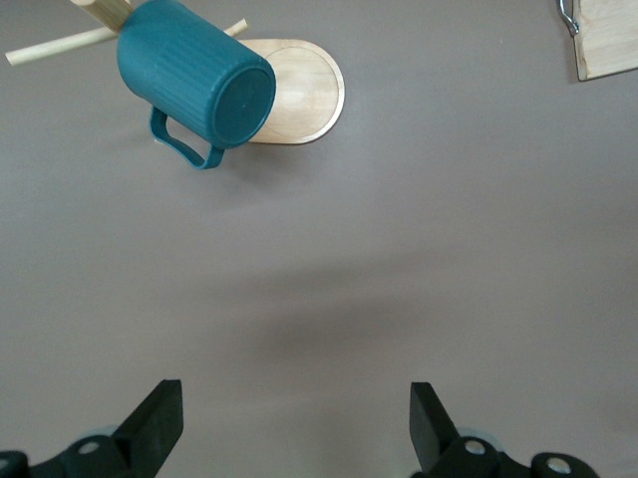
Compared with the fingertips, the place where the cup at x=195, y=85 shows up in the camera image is higher.
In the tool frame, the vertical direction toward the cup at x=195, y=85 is up.
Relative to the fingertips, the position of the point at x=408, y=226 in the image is higher.
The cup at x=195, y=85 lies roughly 0.21 m from the fingertips.
